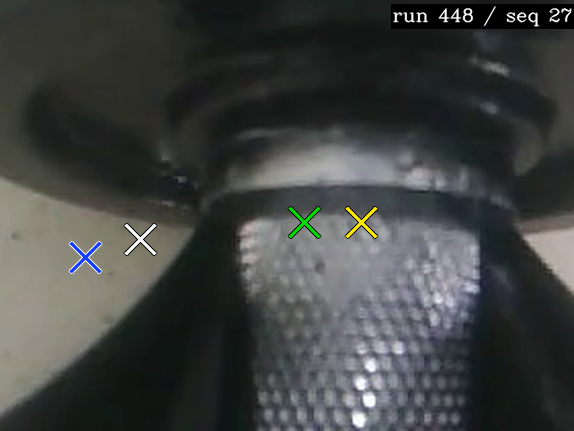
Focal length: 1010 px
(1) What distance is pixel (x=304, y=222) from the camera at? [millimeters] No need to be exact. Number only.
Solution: 93
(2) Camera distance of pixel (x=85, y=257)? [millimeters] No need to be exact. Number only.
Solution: 164
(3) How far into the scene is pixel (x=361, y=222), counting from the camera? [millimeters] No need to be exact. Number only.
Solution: 92
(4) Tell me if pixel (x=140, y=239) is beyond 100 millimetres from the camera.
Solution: Yes.
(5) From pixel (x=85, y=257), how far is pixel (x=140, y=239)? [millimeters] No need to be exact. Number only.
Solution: 9
